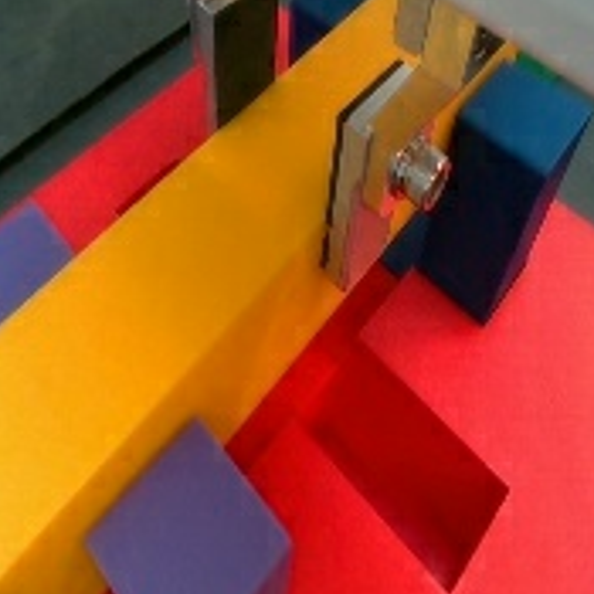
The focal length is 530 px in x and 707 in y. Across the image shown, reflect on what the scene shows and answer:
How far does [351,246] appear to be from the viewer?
0.414 feet

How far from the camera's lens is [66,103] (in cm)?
32.1

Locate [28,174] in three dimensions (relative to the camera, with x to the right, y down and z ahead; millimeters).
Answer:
(-160, -55, 305)

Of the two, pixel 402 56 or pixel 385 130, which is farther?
pixel 402 56

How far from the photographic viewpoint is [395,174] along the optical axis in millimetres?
110

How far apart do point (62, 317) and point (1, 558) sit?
0.124 feet

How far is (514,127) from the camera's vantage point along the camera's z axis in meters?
0.16

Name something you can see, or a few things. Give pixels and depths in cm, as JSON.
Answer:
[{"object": "board", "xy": [565, 425], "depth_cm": 18.1}]

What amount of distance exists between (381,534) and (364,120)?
3.86 inches

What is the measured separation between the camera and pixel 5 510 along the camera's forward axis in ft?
0.30

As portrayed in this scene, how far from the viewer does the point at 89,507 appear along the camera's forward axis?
0.10 m

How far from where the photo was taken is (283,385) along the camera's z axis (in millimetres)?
196

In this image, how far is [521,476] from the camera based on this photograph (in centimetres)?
17.2

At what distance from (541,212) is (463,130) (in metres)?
0.04

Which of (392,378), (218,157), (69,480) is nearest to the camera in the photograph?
(69,480)

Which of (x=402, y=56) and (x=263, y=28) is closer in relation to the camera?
(x=263, y=28)

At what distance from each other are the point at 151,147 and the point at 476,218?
0.462 feet

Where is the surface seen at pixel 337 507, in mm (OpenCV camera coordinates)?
(12, 49, 166)
